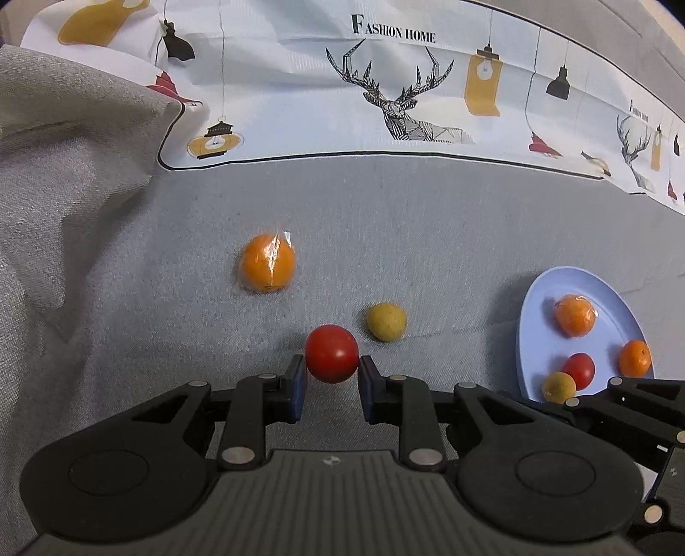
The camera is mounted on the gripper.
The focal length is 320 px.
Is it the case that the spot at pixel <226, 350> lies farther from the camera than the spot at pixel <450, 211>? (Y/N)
N
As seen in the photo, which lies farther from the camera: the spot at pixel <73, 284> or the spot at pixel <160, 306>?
the spot at pixel <160, 306>
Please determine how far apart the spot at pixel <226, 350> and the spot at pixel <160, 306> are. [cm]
6.4 cm
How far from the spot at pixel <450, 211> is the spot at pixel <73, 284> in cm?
32.4 cm
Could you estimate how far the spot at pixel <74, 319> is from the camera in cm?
15.5 cm
